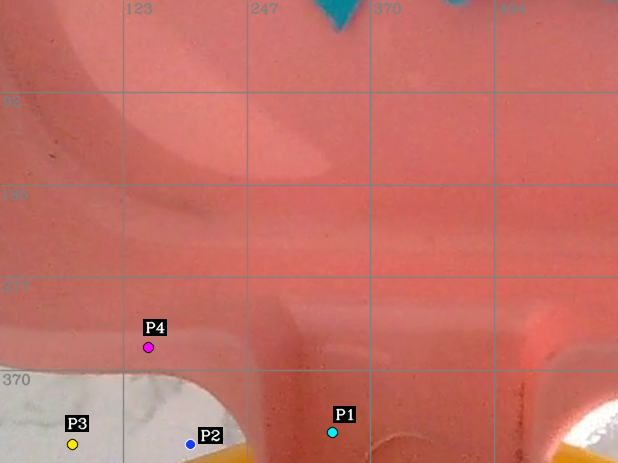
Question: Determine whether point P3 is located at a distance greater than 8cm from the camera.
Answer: Yes.

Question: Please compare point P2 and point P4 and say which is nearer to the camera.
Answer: point P4

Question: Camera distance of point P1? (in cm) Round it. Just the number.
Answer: 7

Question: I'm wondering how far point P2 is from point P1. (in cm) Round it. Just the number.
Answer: 13

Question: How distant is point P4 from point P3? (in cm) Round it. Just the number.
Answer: 16

